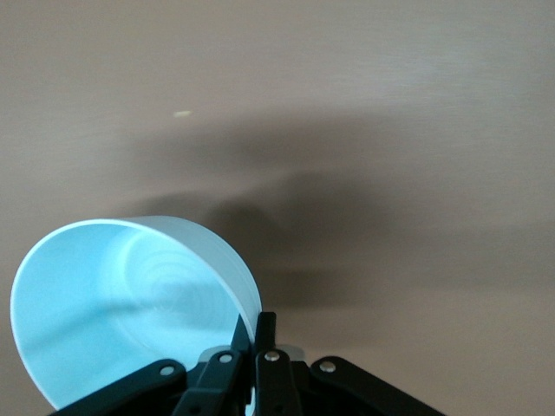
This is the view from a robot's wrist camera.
Input: Measure the straight-line distance from the point at <349, 324> to the point at <471, 80>. [meters] Format: JSON
Output: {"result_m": 0.155}
Input: How far off is the point at <389, 98> from whoever took this picture in meters? Format: JSON
Output: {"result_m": 0.177}
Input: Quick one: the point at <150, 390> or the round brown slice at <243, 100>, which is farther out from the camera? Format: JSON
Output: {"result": null}
Input: Does the photo show a blue bowl? Format: JSON
Output: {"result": true}
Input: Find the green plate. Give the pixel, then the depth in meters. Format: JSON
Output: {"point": null, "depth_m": null}
